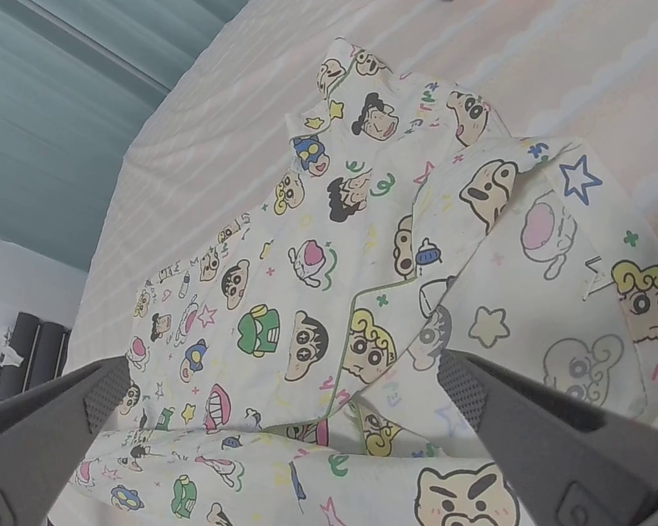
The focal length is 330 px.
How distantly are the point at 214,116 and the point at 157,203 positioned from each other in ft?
0.759

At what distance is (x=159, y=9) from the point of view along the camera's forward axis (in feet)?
3.149

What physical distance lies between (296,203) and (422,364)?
0.634ft

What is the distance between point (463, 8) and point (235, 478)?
1.584 ft

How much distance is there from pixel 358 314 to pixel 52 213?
2.193m

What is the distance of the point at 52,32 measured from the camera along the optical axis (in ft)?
2.771

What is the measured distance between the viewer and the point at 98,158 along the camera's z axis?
1.408 metres

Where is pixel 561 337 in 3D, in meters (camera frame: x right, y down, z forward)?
(0.121, 0.043, 0.159)

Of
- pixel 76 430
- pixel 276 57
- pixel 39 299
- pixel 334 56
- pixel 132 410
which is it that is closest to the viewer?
pixel 76 430

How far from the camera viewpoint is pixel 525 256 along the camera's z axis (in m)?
0.182

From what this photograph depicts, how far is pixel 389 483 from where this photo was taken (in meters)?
0.151

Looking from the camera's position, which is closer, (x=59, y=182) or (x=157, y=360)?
(x=157, y=360)

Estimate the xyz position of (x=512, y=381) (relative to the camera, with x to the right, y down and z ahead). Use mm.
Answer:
(44, 29, 75)

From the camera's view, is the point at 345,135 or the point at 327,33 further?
the point at 327,33

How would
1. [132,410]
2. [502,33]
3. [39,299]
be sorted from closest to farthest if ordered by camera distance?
[502,33]
[132,410]
[39,299]

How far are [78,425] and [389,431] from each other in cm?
18.1

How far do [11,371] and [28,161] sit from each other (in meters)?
1.274

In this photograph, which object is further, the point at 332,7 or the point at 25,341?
the point at 25,341

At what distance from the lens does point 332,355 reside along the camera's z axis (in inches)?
9.52

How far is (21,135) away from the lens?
1130mm

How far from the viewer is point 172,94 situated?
1057mm

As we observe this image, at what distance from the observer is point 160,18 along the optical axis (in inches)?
38.94

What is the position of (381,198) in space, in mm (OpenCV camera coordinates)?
(41, -49, 249)
